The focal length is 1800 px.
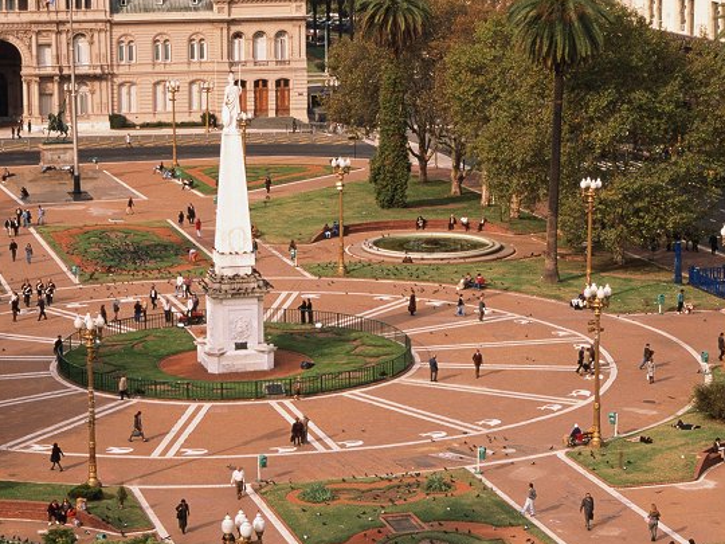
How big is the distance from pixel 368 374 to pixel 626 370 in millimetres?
11457

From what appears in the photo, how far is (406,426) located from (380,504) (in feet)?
35.2

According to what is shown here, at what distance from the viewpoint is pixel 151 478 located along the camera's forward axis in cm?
6423

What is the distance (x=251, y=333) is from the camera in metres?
78.2

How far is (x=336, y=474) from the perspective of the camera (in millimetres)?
64625

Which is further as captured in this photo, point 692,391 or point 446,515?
point 692,391

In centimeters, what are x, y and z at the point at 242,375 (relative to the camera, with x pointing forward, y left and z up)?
(7766, 520, -448)

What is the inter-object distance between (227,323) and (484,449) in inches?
653

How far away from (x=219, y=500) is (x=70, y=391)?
16.5m

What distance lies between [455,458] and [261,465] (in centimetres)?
730

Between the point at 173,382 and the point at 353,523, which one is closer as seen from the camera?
the point at 353,523

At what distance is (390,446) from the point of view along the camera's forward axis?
68219 millimetres

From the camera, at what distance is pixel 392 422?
7160 centimetres

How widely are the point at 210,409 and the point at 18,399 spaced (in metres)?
8.33

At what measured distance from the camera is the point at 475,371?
78600 millimetres

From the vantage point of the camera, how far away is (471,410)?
73396 mm

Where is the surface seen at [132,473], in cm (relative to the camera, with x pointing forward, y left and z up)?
(6491, 834, -730)

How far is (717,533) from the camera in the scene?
57.5 m

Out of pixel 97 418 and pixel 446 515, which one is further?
pixel 97 418

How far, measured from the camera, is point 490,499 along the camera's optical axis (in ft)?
201

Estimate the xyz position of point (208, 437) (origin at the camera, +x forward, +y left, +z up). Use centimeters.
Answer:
(6951, 596, -640)
